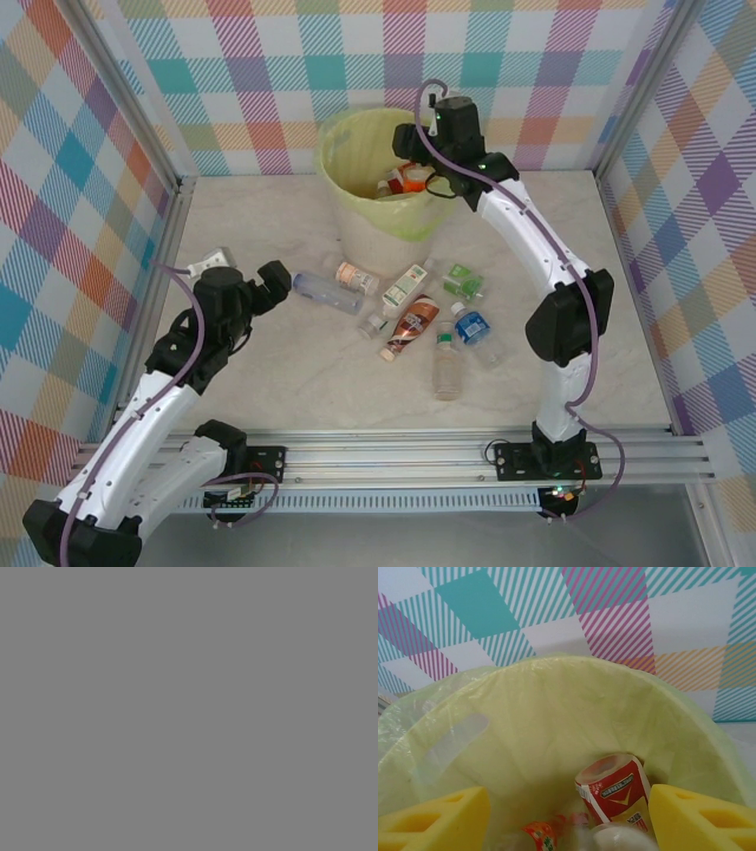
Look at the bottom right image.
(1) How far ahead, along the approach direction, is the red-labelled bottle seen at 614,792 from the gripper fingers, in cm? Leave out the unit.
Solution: 9.3
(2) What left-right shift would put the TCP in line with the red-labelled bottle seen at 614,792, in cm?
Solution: right 4.5
